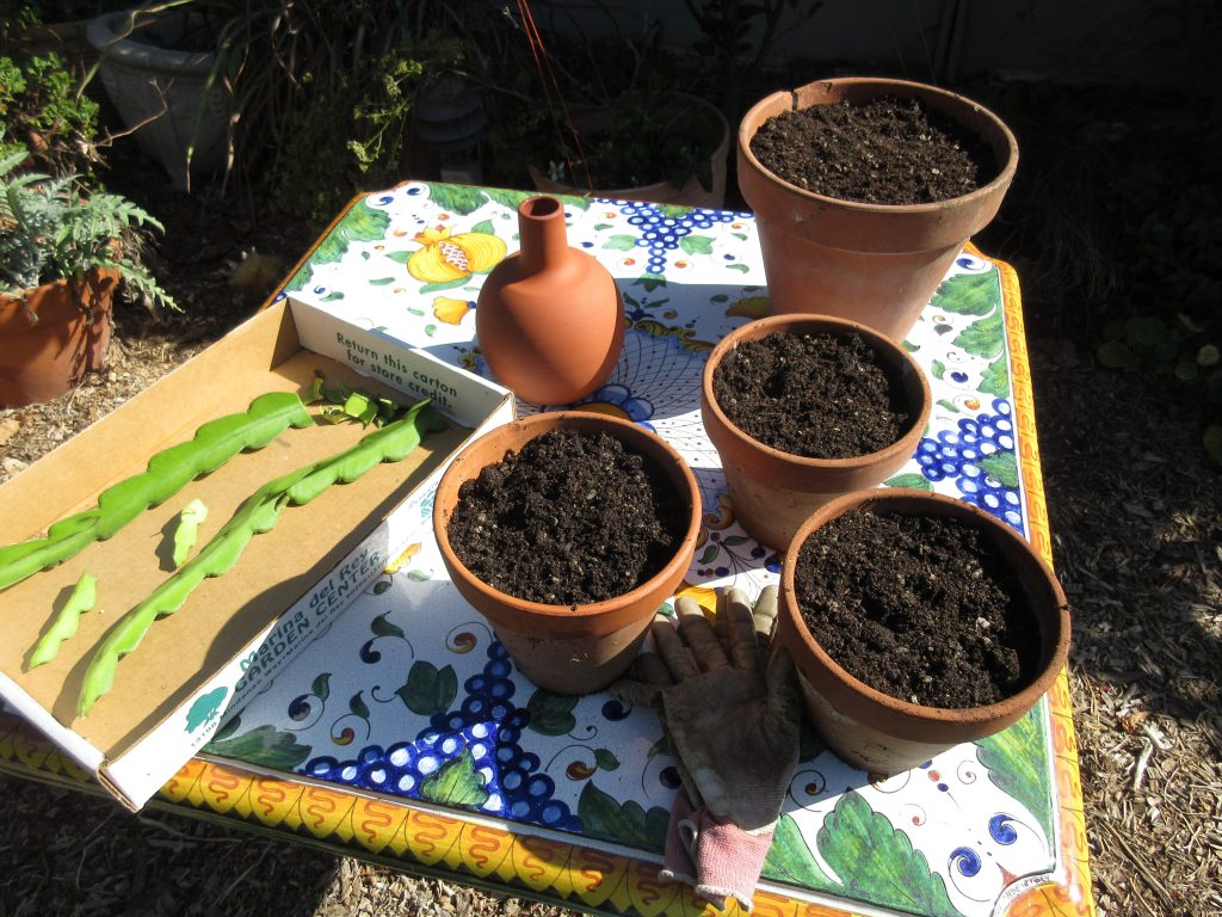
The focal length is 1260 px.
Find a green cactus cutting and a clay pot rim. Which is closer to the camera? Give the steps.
Green cactus cutting: at (246, 529), depth ≈ 94.9 cm
Clay pot rim: at (896, 703), depth ≈ 75.0 cm
Depths: 75.0 < 94.9
Answer: clay pot rim
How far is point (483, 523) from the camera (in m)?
0.870
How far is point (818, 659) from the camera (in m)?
0.775
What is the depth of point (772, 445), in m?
0.922
